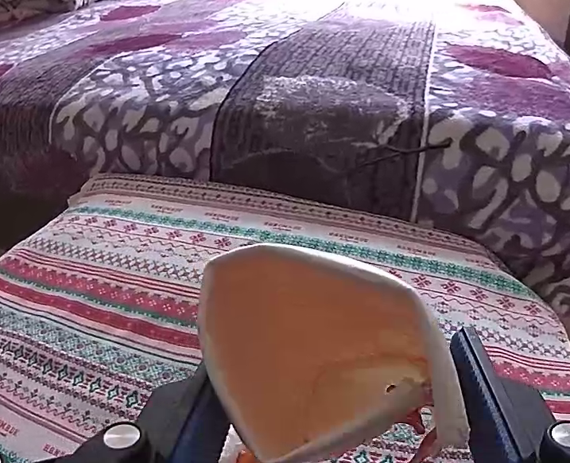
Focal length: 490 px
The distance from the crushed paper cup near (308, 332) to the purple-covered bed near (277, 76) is 23.9 in.
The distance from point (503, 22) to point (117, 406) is 45.0 in.
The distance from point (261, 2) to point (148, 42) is 18.4 in.
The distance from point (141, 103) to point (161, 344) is 15.3 in.
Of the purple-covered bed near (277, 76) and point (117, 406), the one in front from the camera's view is point (117, 406).
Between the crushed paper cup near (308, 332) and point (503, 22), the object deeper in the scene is point (503, 22).
